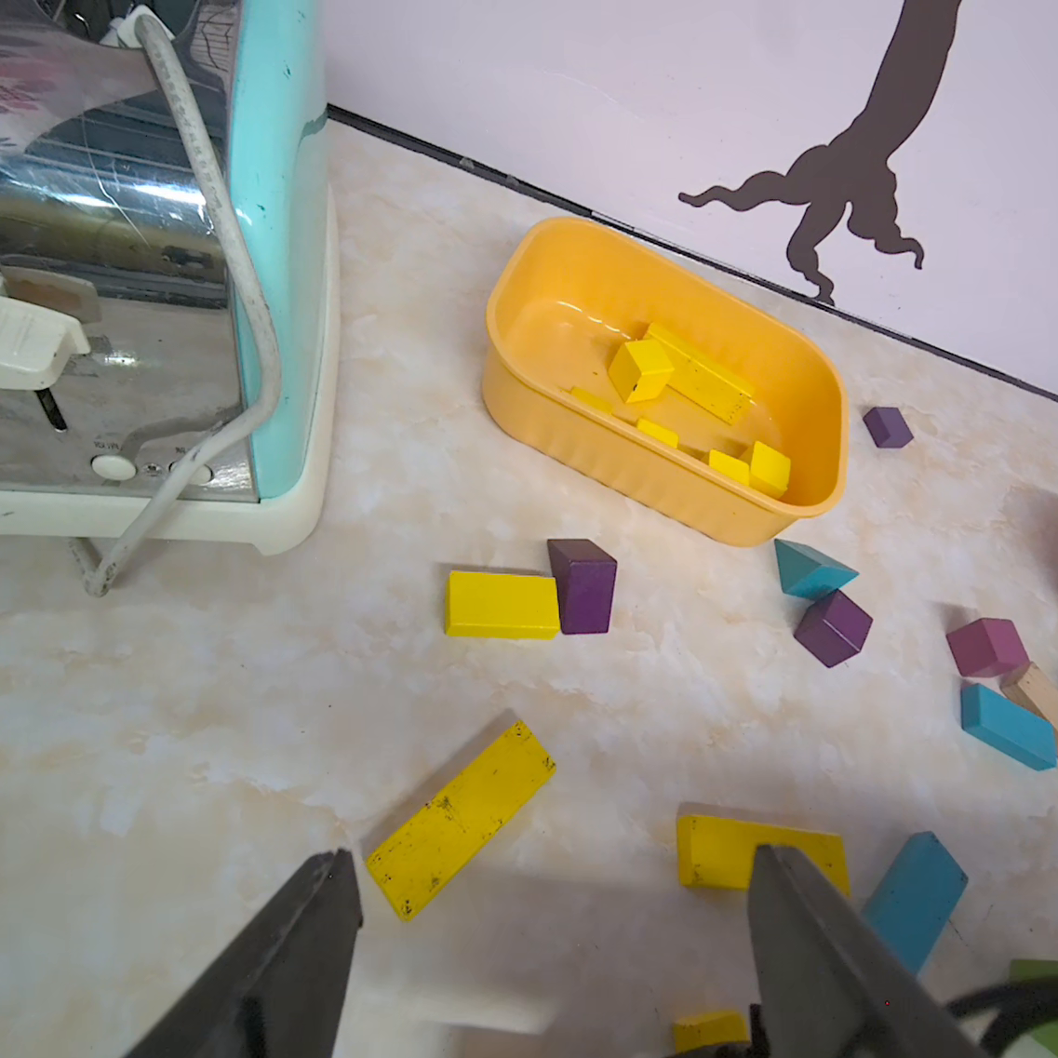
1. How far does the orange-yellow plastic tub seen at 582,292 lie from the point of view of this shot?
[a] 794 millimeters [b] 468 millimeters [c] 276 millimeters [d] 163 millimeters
[b]
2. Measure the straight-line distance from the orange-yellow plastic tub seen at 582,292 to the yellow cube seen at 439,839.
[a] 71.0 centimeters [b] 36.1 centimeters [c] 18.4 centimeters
[b]
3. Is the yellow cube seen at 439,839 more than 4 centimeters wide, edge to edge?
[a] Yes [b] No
[b]
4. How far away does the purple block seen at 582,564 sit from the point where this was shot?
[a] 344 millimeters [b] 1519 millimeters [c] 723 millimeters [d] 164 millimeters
[a]
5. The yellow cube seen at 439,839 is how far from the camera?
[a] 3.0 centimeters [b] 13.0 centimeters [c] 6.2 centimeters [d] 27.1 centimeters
[d]
